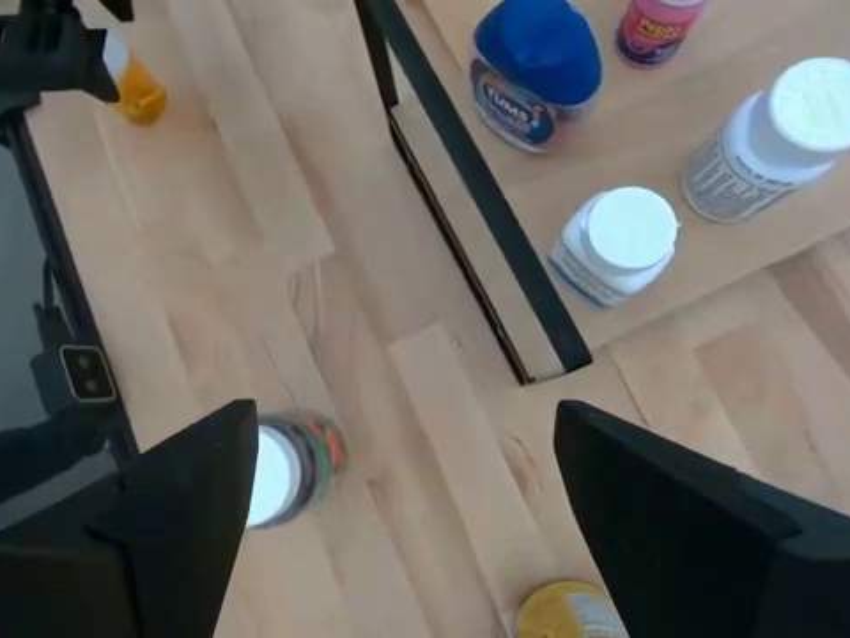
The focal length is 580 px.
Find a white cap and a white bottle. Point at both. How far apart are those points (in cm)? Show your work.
White cap: pixel (826, 94), depth ≈ 24.5 cm
White bottle: pixel (801, 123), depth ≈ 24.6 cm
Offset in the image plane ≈ 1.6 cm
Depth offset = 24.6 − 24.5 = 0.1 cm
Distance = √(offset in the image plane² + depth offset²) = √(1.6² + 0.1²) = 1.6 cm
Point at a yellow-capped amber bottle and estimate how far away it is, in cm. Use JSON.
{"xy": [140, 105], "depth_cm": 44.3}
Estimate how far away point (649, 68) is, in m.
0.35
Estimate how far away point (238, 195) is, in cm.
44.2
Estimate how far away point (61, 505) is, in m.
0.07
